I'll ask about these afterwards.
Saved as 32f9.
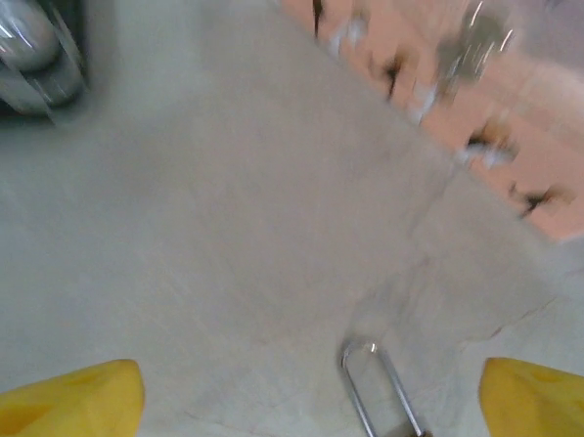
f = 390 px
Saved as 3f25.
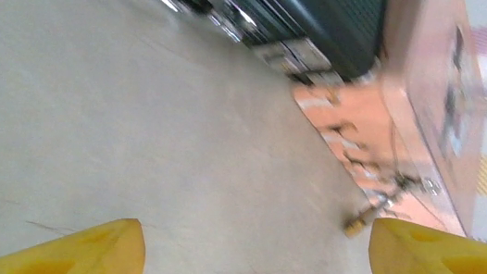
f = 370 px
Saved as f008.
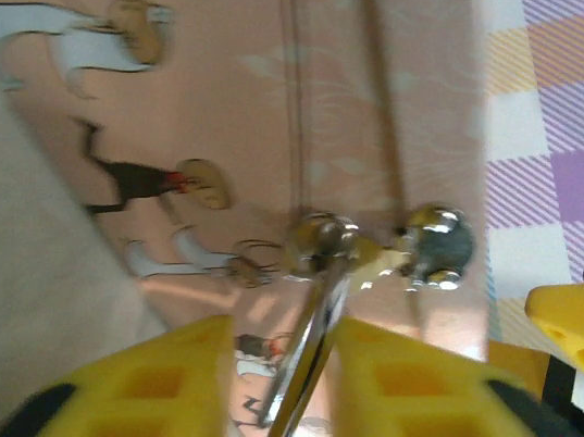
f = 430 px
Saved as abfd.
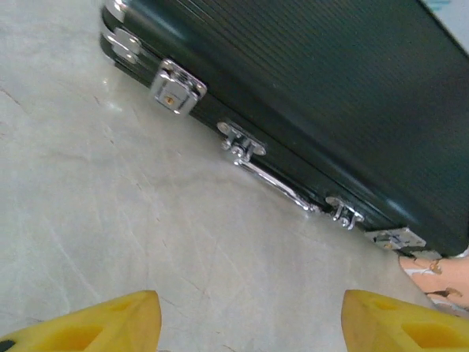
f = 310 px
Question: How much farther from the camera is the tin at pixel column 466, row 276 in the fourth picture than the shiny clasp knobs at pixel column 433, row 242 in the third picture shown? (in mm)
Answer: 168 mm.

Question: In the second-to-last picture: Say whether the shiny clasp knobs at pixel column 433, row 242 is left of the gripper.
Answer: No.

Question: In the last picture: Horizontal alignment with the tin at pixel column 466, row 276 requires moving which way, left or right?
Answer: Right.

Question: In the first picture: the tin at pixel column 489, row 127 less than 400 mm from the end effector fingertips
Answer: Yes.

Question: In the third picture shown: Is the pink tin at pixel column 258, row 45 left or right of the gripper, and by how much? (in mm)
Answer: 3 mm left.

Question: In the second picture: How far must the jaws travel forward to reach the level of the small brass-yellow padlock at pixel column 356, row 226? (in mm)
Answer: ~174 mm.

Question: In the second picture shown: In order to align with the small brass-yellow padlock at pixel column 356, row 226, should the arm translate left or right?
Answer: Right.

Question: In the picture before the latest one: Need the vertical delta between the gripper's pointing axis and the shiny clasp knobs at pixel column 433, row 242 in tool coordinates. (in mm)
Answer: 26 mm up.

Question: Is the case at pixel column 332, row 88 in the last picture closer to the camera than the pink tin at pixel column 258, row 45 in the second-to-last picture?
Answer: No.

